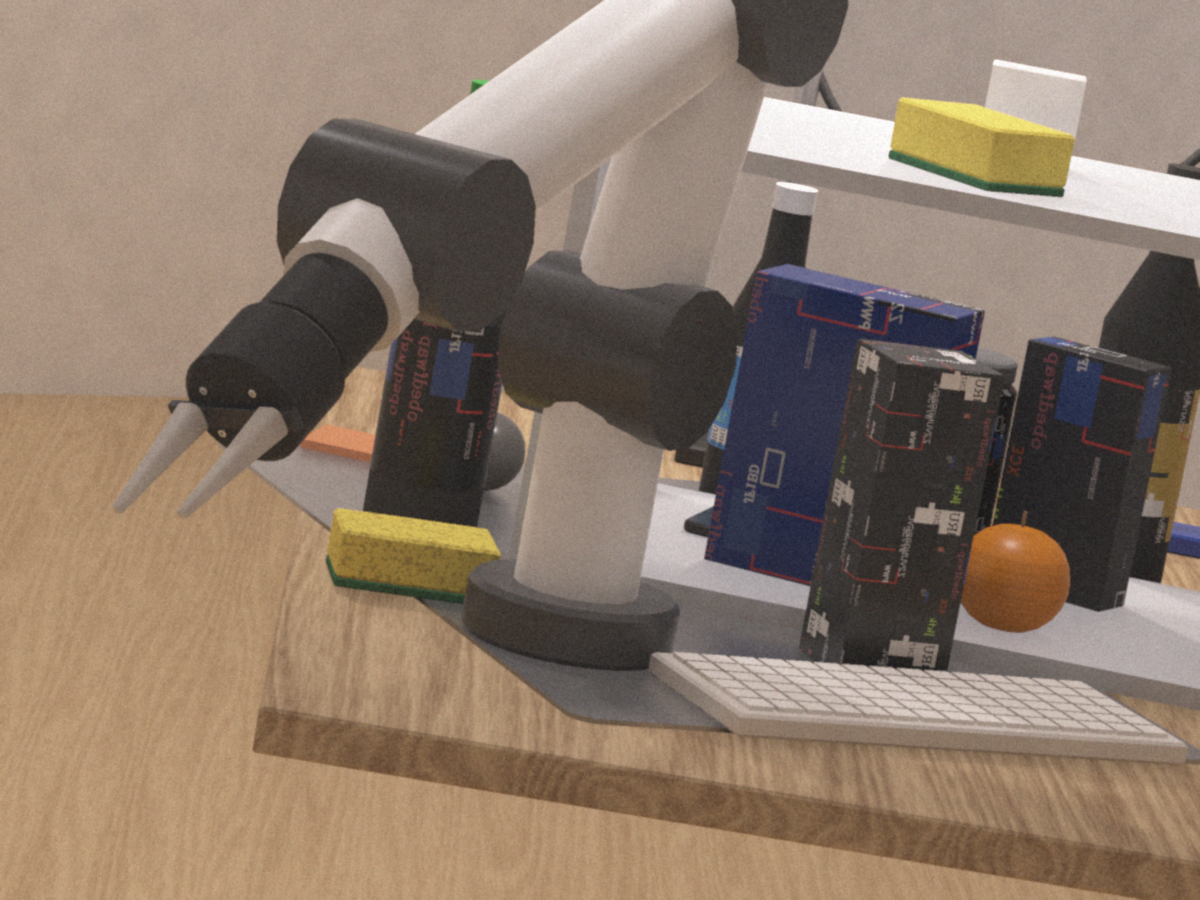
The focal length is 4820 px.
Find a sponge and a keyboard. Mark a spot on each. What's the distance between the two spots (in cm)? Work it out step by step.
Sponge: pixel (981, 147), depth ≈ 304.8 cm
Keyboard: pixel (913, 708), depth ≈ 285.0 cm
Gap in the image plane ≈ 34.9 cm
Depth gap = 304.8 - 285.0 = 19.8 cm
Distance = sqrt(gap in the image plane^2 + depth gap^2) = sqrt(34.9^2 + 19.8^2) = 40.1 cm
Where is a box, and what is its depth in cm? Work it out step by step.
Position in the image: (1084, 459)
Opposite edges: (1005, 459), (1147, 488)
Span in pixels = sqrt((1147 - 1005)^2 + (488 - 459)^2) = 145 px
Real span ≈ 9.8 cm
Depth = focal length * real span / span in pixels = 4820 * 9.8 / 145 = 325.8 cm
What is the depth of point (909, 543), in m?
2.954
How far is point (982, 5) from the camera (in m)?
6.778
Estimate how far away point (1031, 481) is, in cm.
325.0
